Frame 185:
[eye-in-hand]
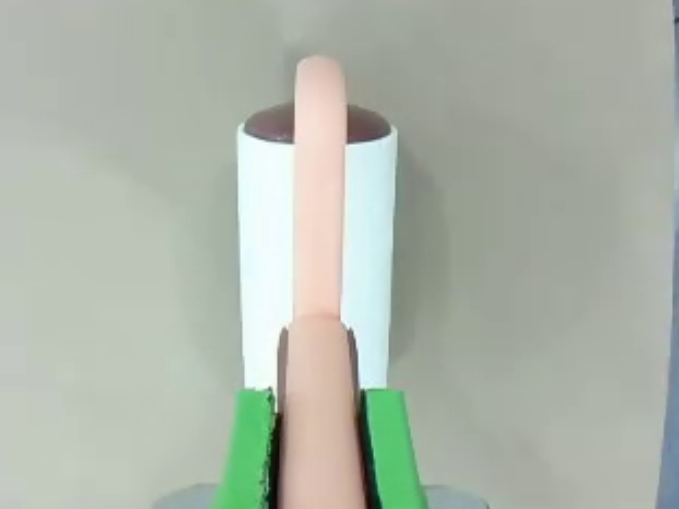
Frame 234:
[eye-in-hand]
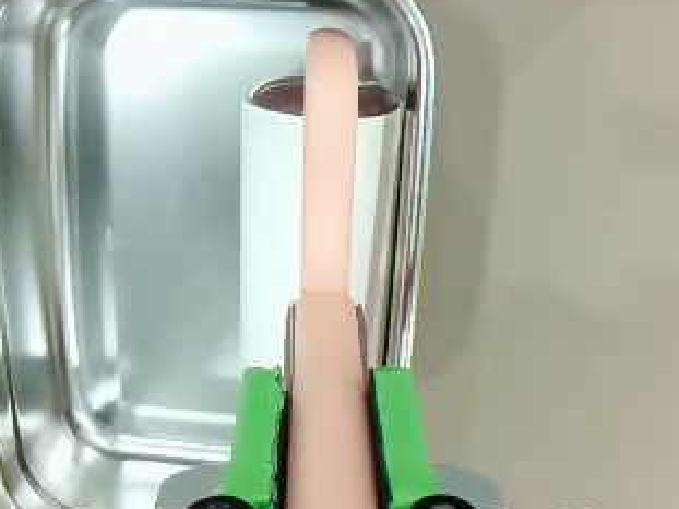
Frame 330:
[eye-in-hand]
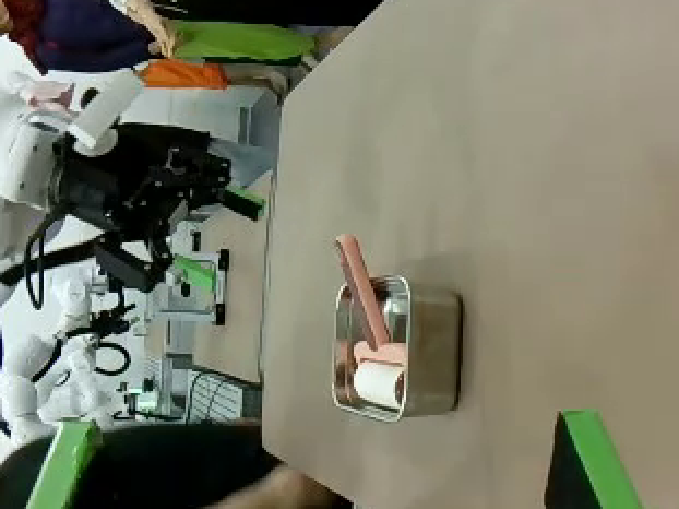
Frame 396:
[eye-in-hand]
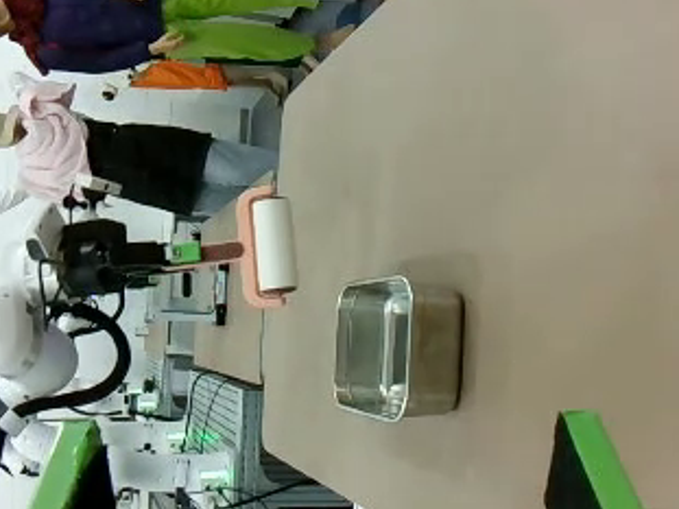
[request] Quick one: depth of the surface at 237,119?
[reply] Around 5.244 m
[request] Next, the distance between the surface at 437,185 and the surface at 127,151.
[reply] Around 2.828 m
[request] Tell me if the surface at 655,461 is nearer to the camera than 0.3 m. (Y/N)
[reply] N
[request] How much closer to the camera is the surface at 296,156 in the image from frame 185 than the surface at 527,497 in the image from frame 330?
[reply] 0.391 m
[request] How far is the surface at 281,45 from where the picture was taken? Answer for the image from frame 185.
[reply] Around 0.249 m
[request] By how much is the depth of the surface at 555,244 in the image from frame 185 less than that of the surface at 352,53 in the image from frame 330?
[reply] 0.752 m
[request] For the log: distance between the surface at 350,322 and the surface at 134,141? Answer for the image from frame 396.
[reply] Around 2.790 m
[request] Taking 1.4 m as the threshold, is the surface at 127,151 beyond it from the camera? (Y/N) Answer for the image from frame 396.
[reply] Y
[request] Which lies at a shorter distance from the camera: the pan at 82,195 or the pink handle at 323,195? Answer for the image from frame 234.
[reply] The pink handle
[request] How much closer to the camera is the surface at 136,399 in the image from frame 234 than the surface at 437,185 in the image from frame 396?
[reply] 0.476 m
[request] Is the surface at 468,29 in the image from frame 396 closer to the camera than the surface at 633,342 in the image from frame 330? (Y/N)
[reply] N
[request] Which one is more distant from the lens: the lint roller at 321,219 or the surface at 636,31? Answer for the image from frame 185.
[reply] The surface at 636,31
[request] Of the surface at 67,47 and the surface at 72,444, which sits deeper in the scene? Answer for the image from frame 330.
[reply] The surface at 67,47
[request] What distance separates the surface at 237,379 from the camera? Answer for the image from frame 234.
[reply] Around 0.274 m
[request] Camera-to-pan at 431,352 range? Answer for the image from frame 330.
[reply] Around 0.651 m
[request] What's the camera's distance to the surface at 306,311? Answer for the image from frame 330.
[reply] Around 1.104 m
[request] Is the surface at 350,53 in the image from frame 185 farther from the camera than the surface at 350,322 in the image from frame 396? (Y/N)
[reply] N
